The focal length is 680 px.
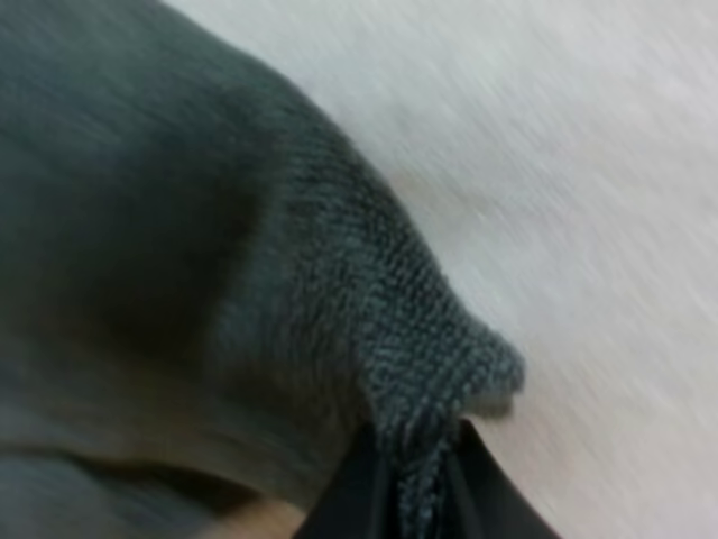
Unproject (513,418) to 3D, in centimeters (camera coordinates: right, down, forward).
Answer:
(6.0, 5.7, 28.2)

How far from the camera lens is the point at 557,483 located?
0.941 ft

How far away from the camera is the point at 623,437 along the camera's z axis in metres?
0.299

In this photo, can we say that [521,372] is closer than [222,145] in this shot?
No

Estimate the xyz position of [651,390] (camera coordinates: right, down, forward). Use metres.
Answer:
(0.127, 0.049, 0.307)

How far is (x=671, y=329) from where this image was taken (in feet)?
1.028

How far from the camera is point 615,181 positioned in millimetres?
308

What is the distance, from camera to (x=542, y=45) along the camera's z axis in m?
0.298

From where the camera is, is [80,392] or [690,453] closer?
[80,392]

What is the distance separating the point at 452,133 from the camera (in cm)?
28.0

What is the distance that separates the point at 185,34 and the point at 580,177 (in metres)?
0.173

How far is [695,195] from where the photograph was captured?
0.324 metres

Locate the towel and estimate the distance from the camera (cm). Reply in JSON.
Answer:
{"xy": [224, 259], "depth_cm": 23.6}

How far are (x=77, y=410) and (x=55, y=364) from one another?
1.7cm

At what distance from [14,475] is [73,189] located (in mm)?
99

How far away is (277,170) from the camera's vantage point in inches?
9.35

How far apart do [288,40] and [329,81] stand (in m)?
0.021
